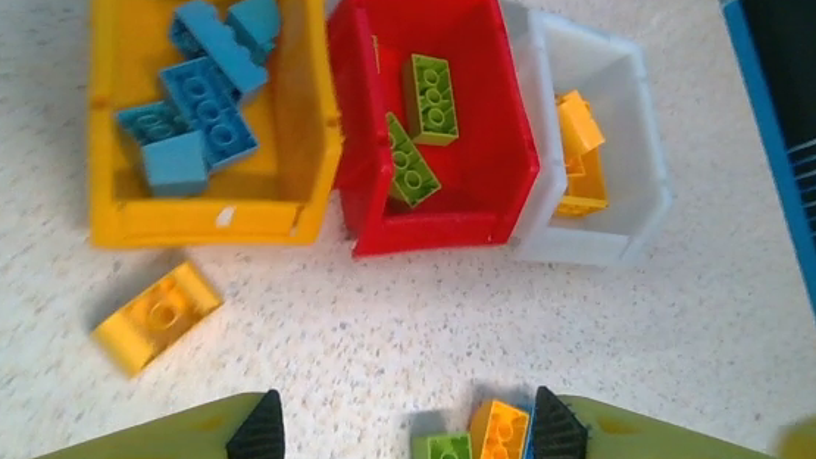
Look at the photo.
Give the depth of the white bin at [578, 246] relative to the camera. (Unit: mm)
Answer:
It's about 431 millimetres away.
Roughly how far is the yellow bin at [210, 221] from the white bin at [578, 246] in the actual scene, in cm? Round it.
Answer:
Roughly 27 centimetres in a straight line.
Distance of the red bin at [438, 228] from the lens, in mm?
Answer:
Looks like 371 millimetres.
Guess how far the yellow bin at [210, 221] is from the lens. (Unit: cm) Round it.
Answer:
The yellow bin at [210, 221] sits about 30 centimetres away.
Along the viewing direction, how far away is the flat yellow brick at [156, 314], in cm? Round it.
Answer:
29 centimetres from the camera.
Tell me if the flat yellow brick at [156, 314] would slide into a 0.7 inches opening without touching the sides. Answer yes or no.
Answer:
No
